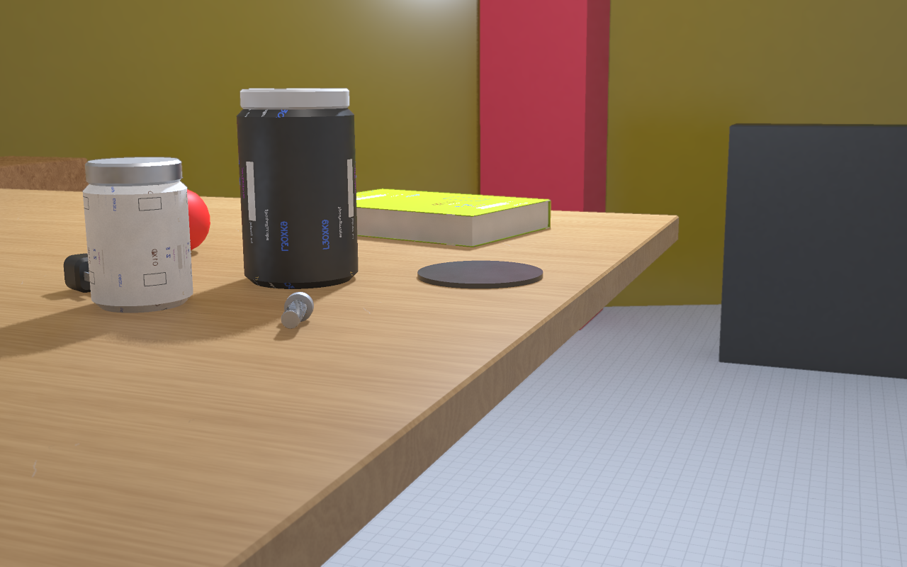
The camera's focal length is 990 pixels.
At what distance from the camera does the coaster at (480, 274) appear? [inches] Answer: 31
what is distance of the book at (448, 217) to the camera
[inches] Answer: 38
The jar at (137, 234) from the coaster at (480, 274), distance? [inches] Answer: 10
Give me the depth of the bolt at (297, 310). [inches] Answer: 24
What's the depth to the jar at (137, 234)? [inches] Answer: 26
